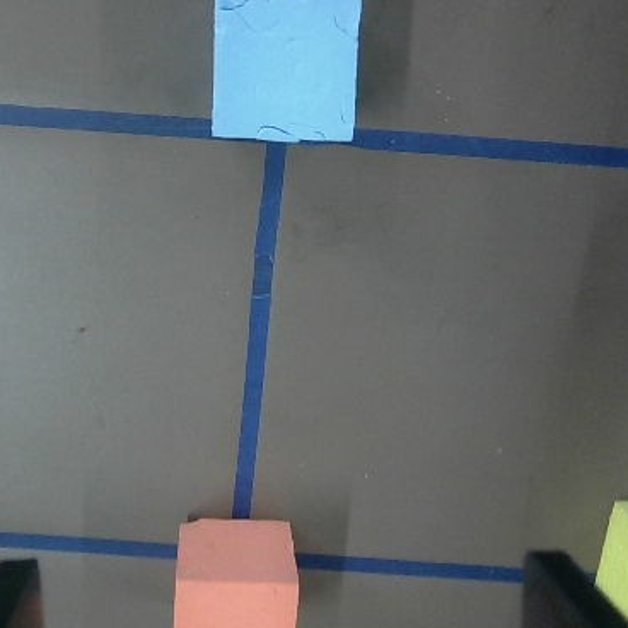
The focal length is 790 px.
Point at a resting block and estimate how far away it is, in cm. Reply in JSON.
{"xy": [236, 603], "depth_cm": 39.2}
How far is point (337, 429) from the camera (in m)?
0.434
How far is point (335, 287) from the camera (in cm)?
41.3
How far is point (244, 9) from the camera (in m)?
0.322
